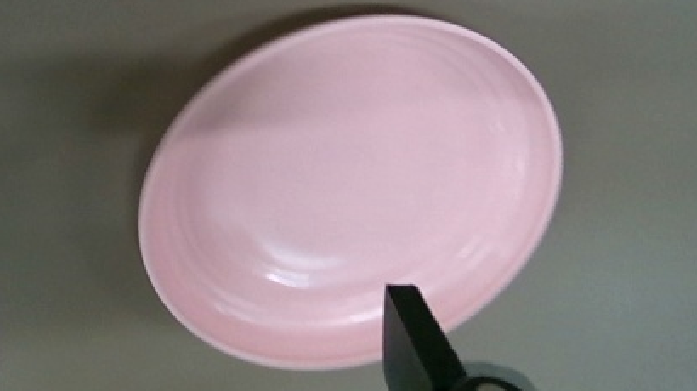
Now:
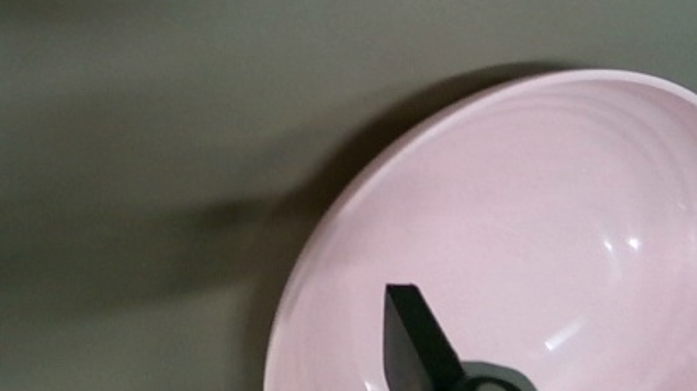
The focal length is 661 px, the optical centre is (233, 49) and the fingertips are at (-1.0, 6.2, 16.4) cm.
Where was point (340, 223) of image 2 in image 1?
[207, 102]
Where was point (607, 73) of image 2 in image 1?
[445, 25]
